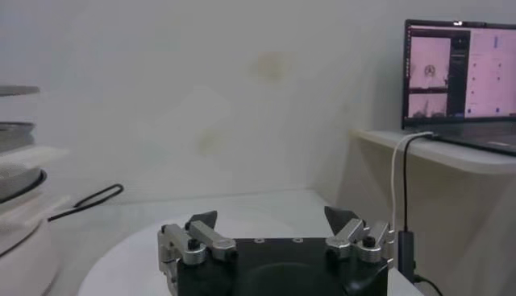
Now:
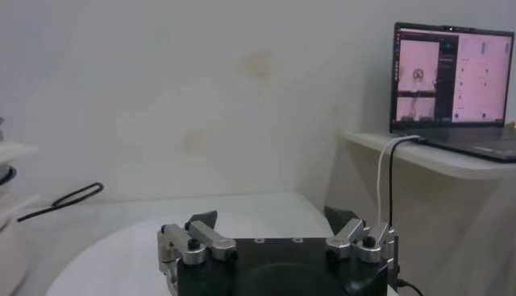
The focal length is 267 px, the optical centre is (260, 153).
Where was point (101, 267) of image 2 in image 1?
[127, 264]
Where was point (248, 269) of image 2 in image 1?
on the gripper
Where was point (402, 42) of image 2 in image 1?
[413, 39]
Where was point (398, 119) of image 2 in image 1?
[410, 116]
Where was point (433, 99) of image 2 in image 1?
[445, 95]
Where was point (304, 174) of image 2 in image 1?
[316, 172]
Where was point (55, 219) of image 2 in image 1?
[79, 220]
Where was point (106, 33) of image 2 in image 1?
[123, 40]
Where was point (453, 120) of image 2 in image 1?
[466, 115]
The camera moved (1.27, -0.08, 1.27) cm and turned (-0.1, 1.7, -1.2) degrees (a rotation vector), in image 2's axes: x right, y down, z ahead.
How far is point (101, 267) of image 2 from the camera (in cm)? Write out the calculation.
In image 1: (127, 264)
Lens distortion: small
Corrected for the turn = (127, 264) rotated by (0.1, -1.7, 1.2) degrees = (115, 262)
Parallax in x = 115 - 101 = 14 px
Pixels from centre = 115 - 260 = -145 px
Depth = (focal length * move right - pixels from centre * move ahead) / parallax = (267 * 1.27 - (-145) * 1.27) / 14 = (339.09 - (-184.15)) / 14 = 523.24 / 14 = 37.4 cm
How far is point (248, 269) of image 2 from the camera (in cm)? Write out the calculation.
In image 1: it moves with the camera, so can't triangulate
Depth by eye: about 13.6 cm
